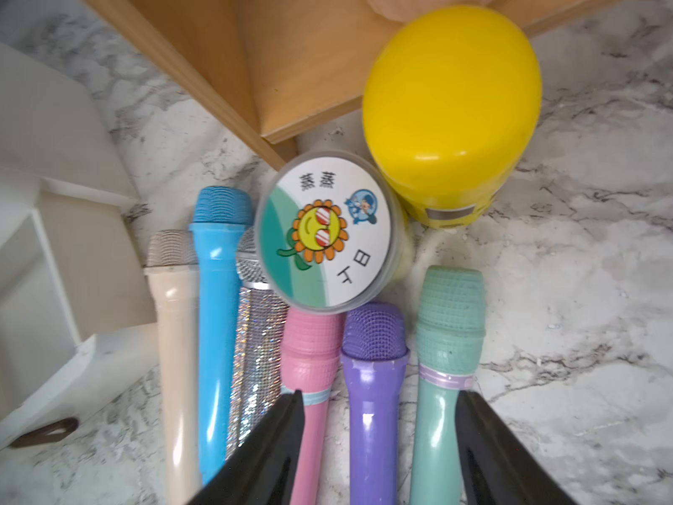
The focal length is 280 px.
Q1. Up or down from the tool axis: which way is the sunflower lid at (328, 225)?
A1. up

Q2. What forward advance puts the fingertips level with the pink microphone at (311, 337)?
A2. 3.5 inches

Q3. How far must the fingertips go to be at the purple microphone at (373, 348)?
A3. 3.5 inches

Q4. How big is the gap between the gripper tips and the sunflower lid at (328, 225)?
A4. 3.4 inches

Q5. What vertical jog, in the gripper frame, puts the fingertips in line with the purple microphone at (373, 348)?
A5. down: 1.9 inches

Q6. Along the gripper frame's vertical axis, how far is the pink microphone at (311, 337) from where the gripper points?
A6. down: 2.0 inches

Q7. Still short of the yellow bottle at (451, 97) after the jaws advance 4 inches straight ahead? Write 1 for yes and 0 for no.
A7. 0

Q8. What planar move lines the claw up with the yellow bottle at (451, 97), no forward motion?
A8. right: 1.2 inches, up: 3.5 inches

